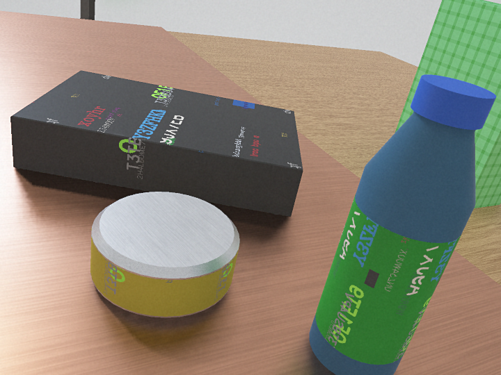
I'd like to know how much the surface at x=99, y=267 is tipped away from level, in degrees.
90 degrees
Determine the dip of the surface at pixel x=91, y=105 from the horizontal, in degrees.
0 degrees
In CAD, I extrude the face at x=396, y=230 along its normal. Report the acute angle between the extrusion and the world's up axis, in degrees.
89 degrees
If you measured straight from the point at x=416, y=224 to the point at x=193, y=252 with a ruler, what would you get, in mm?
117 mm
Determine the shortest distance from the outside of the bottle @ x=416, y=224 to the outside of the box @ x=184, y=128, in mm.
107 mm
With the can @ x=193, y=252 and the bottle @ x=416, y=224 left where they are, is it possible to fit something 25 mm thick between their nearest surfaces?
yes
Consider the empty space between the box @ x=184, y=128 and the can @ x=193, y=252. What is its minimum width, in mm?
50 mm
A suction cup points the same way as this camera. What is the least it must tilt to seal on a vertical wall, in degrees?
27 degrees
